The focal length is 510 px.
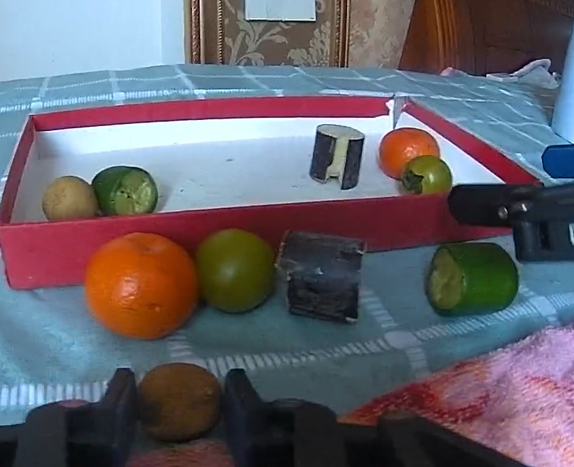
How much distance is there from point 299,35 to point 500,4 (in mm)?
771

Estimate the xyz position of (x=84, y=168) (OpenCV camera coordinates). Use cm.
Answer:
(-13.8, -4.6, 32.9)

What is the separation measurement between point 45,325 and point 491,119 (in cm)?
56.8

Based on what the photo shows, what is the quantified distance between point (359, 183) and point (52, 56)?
2.336 feet

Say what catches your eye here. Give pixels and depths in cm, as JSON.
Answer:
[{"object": "small brown fruit", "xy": [180, 401], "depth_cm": 13.4}]

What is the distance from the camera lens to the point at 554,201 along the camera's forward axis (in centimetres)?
16.8

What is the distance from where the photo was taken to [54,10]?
773 millimetres

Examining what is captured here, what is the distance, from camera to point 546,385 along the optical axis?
0.520 ft

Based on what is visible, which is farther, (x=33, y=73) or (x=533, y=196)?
(x=33, y=73)

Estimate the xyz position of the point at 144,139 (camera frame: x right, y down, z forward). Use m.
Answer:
(-0.106, -0.072, 0.369)

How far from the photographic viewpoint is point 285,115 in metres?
0.41

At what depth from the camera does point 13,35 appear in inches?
29.34

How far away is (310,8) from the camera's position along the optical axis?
3.283 feet

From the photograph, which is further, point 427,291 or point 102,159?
point 102,159

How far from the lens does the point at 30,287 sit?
0.675ft

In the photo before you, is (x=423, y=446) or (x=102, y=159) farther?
(x=102, y=159)

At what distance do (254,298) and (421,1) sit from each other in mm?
1185

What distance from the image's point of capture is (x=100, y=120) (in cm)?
35.5
